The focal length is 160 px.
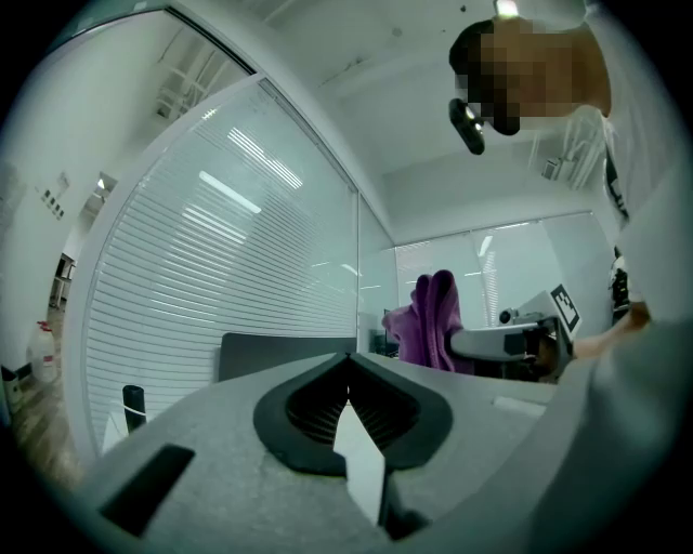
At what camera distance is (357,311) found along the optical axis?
48.20 inches

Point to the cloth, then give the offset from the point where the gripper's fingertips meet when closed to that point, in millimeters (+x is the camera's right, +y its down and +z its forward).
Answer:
[432, 324], offset (64, -12, 16)

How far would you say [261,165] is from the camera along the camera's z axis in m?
0.638

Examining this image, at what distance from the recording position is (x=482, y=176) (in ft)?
7.072

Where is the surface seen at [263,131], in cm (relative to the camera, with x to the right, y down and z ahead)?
(-44.6, -77.0, 64.7)

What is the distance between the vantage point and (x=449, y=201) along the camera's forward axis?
237.2 centimetres

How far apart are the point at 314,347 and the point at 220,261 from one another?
52.1cm

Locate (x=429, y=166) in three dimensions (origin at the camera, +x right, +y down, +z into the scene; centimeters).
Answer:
(162.8, -217.5, 269.4)

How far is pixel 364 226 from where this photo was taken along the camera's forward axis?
1653 millimetres

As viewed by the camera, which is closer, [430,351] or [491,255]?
[430,351]

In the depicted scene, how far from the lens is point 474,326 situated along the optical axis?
185.6cm

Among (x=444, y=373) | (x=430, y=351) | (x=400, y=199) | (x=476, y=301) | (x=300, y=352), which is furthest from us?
(x=400, y=199)

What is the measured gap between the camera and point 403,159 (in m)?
2.671

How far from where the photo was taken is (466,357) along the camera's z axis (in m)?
0.113

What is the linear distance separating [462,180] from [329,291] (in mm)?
3130

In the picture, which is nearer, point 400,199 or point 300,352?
point 300,352

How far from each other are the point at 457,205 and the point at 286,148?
2.693 m

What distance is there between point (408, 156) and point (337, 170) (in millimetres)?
2190
